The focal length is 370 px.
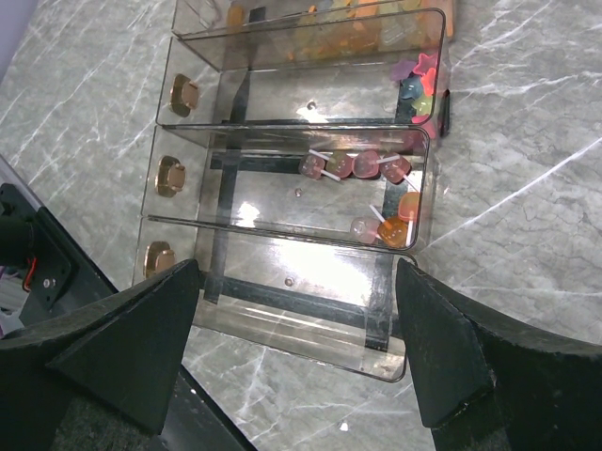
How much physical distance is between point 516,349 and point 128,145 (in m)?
0.451

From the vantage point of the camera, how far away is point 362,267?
296mm

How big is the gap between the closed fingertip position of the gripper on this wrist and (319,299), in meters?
0.165

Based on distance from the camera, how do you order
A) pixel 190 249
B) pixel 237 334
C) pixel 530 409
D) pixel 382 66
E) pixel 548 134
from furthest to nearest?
pixel 190 249 → pixel 237 334 → pixel 382 66 → pixel 548 134 → pixel 530 409

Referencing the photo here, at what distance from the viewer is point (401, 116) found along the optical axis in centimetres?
29.6

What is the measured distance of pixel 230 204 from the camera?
0.356 m

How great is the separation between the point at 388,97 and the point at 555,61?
0.117 meters

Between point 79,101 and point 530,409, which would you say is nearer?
point 530,409

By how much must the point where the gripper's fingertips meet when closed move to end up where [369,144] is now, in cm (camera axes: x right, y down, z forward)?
(5.2, -7.9, 13.3)

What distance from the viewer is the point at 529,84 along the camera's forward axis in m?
0.261

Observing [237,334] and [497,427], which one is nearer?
[497,427]

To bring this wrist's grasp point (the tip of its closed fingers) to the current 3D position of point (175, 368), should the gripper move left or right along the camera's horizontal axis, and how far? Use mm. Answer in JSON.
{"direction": "left", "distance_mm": 39}

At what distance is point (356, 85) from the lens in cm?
31.5

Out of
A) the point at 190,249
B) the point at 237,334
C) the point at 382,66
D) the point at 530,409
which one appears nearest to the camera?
the point at 530,409

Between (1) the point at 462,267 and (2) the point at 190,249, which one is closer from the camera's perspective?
(1) the point at 462,267

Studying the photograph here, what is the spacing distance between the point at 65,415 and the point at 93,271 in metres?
0.409

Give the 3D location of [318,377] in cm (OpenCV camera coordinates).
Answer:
(0.8, 12.5, 30.1)

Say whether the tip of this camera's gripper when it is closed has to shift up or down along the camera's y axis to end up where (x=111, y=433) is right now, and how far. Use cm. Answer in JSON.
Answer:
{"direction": "down", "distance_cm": 3.0}

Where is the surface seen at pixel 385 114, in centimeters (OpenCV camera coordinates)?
(6.3, -8.9, 30.2)

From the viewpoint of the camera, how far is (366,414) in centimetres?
28.2

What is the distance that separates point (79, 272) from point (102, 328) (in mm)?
419

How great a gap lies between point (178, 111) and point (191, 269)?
24.1 cm

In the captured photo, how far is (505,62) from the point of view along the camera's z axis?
26.9cm

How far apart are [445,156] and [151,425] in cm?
25.3

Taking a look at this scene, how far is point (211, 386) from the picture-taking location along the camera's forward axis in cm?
34.3

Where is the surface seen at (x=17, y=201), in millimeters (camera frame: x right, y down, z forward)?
(-390, -30, 492)

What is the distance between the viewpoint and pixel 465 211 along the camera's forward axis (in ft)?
0.884
